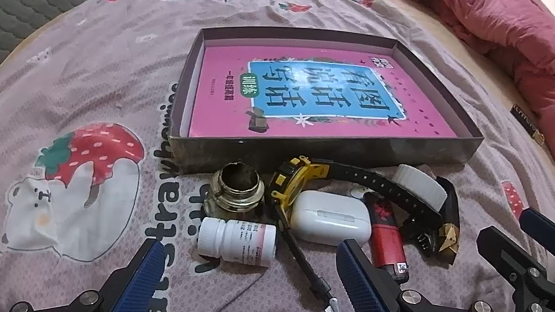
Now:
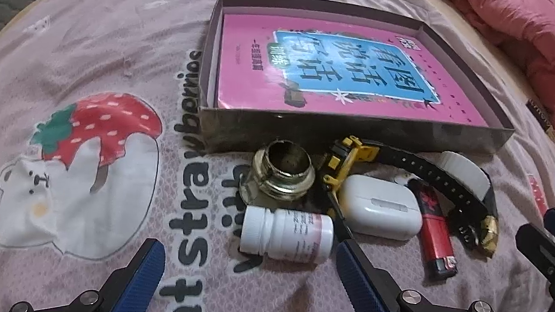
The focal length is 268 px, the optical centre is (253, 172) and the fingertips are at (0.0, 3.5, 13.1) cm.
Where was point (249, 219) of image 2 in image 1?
[204, 228]
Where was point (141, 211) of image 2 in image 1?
[123, 221]
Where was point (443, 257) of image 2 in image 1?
[393, 264]
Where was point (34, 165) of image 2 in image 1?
[38, 183]
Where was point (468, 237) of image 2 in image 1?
[425, 245]
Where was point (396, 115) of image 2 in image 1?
[355, 133]
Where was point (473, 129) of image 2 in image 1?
[439, 141]
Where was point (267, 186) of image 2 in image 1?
[221, 201]
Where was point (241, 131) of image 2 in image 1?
[203, 155]
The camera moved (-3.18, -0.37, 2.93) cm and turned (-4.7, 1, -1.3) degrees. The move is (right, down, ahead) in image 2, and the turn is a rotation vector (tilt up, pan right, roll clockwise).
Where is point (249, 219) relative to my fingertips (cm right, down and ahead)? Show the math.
In image 1: (204, 228)
Lens distortion: small
With the camera's turn undone = (204, 228) rotated by (4.7, -1, 1.3) degrees = (199, 204)
Parallax in x = 199 - 249 = -50 px
Pixels from centre = 199 - 253 = -54 px
Depth = (focal length * move right - pixels from centre * move ahead) / parallax = (268 * (-3.18) - (-54) * 2.93) / (-50) = (-852.24 - (-158.22)) / (-50) = -694.02 / (-50) = 13.9 cm
Right of the camera = (x - centre x) * depth / focal length = (249 - 253) * 13.9 / 268 = -0.2 cm
Down from the camera = (y - centre y) * depth / focal length = (219 - 172) * 13.9 / 268 = 2.4 cm
From the fingertips = (right, down, depth) - fingertips = (-0.2, 2.4, 13.9) - (0.0, 3.5, 13.1) = (-0.2, -1.1, 0.8) cm
Between the fingers? maybe
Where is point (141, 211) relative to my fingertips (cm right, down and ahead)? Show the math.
In image 1: (123, 221)
Lens distortion: too large to triangulate
Depth by eye: about 14.9 cm
Right of the camera: about -6.6 cm
Down from the camera: about 2.3 cm
From the fingertips = (right, down, depth) - fingertips = (-6.6, 2.3, 14.9) - (0.0, 3.5, 13.1) = (-6.6, -1.2, 1.8) cm
Between the fingers? no
